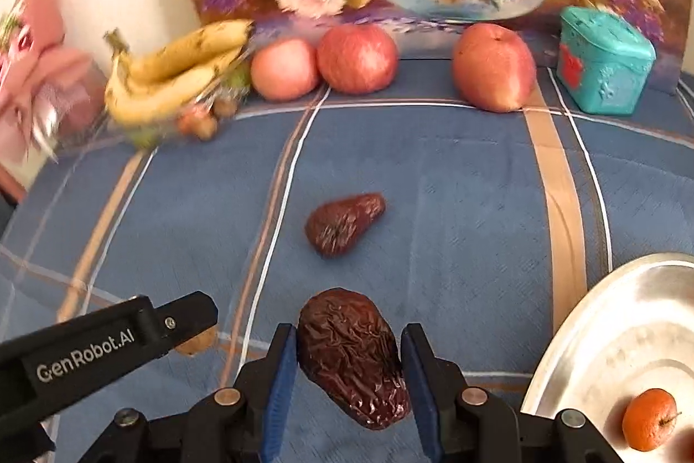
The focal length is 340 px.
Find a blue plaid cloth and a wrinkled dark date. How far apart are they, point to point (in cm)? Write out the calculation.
Blue plaid cloth: pixel (458, 209), depth ≈ 22.0 cm
Wrinkled dark date: pixel (352, 358), depth ≈ 11.7 cm
Gap across the image ≈ 9.8 cm
Depth gap = 22.0 − 11.7 = 10.3 cm
Straight-line distance = √(gap across the image² + depth gap²) = √(9.8² + 10.3²) = 14.2 cm
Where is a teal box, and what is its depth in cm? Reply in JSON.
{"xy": [603, 59], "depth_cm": 19.0}
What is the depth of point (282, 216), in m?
0.255
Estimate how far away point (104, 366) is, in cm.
6.4
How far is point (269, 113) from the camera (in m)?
0.327
